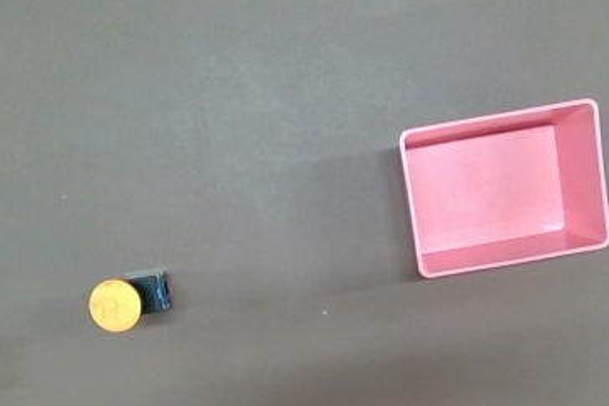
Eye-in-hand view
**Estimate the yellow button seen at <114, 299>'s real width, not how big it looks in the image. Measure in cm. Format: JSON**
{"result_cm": 3.8}

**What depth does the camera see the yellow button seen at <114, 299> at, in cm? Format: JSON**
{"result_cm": 46.7}

